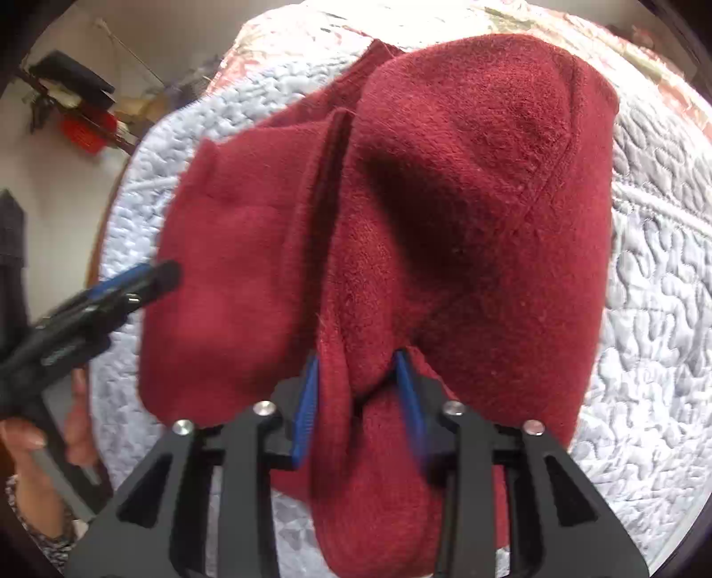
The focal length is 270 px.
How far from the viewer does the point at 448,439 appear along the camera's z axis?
0.224 feet

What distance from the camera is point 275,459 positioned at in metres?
0.07

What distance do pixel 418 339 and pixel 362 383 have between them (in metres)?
0.03

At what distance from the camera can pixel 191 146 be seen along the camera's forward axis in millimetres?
254

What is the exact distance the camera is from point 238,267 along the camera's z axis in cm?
18.2

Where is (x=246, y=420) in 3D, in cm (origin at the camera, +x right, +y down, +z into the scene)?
(-3.3, 3.8, 7.1)

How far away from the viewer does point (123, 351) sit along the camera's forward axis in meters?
0.24

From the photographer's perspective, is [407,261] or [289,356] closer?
[407,261]

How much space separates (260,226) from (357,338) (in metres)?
0.12

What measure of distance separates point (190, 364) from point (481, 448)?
0.636 ft

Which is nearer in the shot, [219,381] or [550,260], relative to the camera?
[550,260]

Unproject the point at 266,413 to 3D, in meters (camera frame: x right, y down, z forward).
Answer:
(-0.027, 0.036, 0.075)

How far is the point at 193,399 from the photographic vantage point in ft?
0.57

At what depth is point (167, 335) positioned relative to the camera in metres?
0.17

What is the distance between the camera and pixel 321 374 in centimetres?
10.9

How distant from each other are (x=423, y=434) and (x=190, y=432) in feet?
0.23

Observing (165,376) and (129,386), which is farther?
(129,386)
